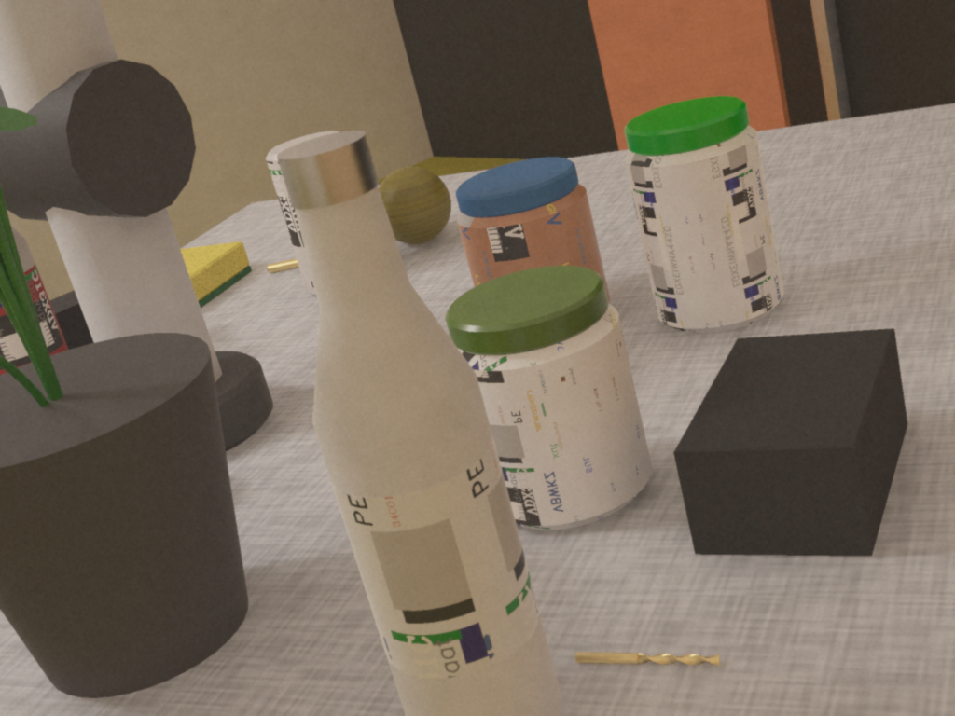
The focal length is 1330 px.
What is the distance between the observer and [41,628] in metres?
0.583

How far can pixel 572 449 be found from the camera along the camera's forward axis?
2.027 feet

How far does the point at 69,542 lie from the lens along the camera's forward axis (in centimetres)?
55.4

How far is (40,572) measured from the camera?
0.562 m

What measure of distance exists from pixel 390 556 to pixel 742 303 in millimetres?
404

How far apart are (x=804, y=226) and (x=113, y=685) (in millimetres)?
592

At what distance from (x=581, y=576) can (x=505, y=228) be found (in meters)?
0.307

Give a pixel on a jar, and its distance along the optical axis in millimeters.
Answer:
(555,393), 607 millimeters

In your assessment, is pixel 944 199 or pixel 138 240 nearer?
pixel 138 240

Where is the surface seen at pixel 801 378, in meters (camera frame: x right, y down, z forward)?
(0.147, 0.009, 0.606)

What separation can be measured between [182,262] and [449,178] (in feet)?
1.861

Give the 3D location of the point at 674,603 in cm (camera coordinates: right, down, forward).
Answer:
(8.3, 10.3, 55.9)

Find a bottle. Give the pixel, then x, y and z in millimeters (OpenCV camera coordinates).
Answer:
[413,459], at (-21, 34, 447)

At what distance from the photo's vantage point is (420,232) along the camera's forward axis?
1136 millimetres

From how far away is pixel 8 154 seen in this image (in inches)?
30.65

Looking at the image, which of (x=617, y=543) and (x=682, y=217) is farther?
(x=682, y=217)

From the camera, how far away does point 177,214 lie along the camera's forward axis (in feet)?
14.990

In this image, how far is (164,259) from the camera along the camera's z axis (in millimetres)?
814

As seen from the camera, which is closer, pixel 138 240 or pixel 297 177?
pixel 297 177
